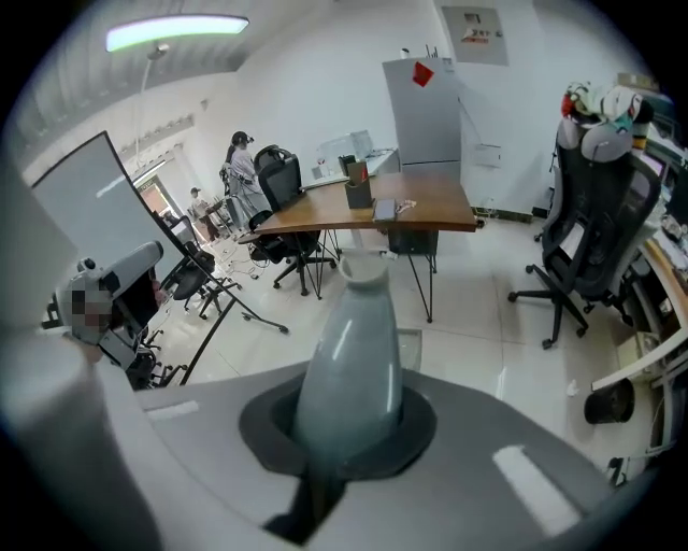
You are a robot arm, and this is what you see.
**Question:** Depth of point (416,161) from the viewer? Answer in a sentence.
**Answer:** Seen from the camera, point (416,161) lies at a depth of 115 centimeters.

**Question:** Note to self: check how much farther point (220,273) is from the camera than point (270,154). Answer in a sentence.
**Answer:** Point (220,273) is farther from the camera than point (270,154) by 130 centimeters.

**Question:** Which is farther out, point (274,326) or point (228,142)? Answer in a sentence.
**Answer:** Of point (274,326) and point (228,142), the one with the larger depth is point (228,142).

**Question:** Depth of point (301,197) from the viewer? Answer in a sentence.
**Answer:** From the lens, point (301,197) is about 99 centimeters away.

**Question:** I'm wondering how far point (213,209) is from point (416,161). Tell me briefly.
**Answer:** Straight-line distance, point (416,161) to point (213,209): 433 centimeters.

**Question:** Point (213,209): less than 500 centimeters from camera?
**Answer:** yes

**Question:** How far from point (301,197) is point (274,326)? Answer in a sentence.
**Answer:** Between point (274,326) and point (301,197), the distance is 103 centimeters.

